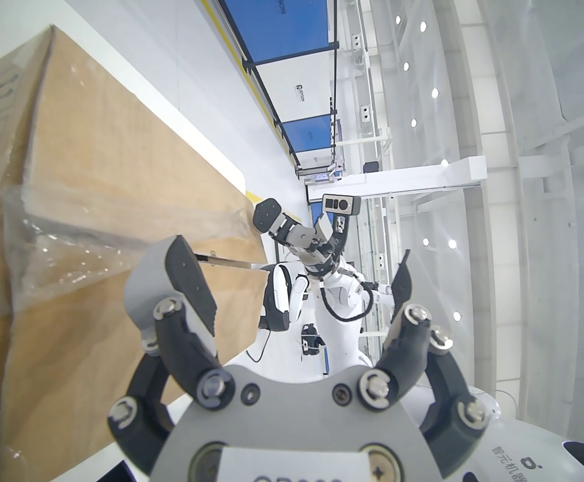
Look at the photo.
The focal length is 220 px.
Taking depth into account, the spot at x=300, y=301 and the spot at x=148, y=55 are 2.25 m apart.
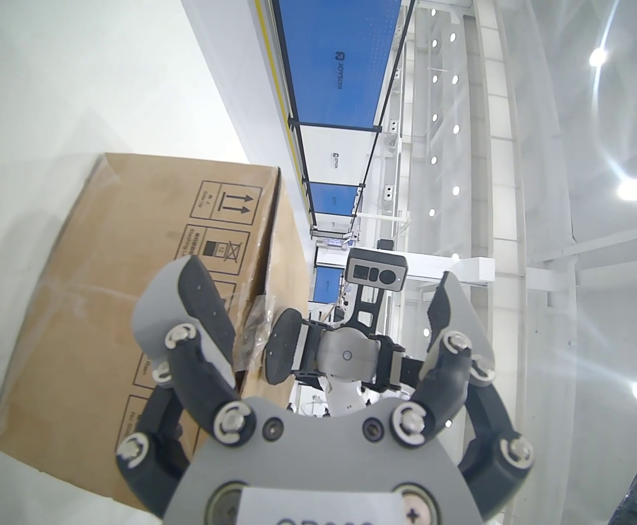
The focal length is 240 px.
Taking depth into account, the spot at x=516, y=369 and the spot at x=562, y=288 are 2.04 m apart.
